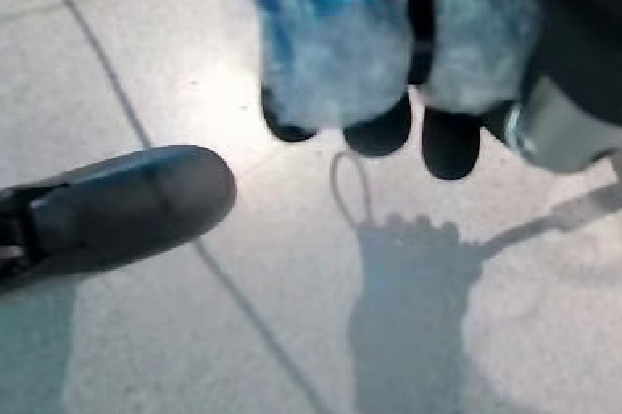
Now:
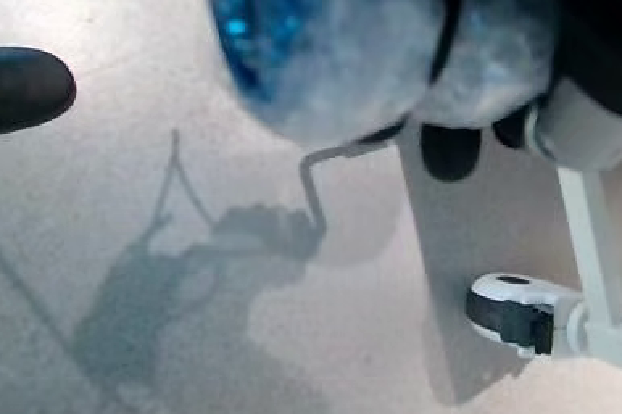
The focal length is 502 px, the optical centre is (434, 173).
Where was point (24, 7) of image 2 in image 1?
[175, 105]
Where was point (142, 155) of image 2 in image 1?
[314, 265]
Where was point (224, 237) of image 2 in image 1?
[423, 367]
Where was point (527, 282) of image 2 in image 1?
out of view
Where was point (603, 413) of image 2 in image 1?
out of view
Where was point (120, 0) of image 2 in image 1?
hidden
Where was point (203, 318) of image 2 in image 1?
out of view
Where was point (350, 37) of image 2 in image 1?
moved
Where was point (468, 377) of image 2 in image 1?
out of view
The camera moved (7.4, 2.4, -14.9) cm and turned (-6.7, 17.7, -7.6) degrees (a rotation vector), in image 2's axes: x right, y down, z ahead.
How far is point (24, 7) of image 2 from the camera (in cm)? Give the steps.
In image 1: (175, 105)
Lens distortion: small
Corrected for the turn = (175, 105) rotated by (6.7, -17.7, 7.6) degrees = (-61, -39)
Parallax in x = -61 - 24 = -85 px
Pixels from centre = -61 - 434 = -495 px
Depth = (focal length * move right - pixels from centre * move ahead) / parallax = (502 * 7.4 - (-495) * (-14.9)) / (-85) = (3714.8 - 7375.5) / (-85) = -3660.7 / (-85) = 43.1 cm
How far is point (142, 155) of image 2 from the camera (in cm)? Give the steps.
In image 1: (314, 265)
Lens distortion: small
Corrected for the turn = (314, 265) rotated by (6.7, -17.7, 7.6) degrees = (125, 184)
Parallax in y = 184 - 155 = 29 px
Pixels from centre = 184 - 173 = 11 px
Depth = (focal length * move down - pixels from centre * move ahead) / parallax = (502 * 2.4 - 11 * (-14.9)) / 29 = (1204.8 - (-163.9)) / 29 = 1368.7 / 29 = 47.2 cm
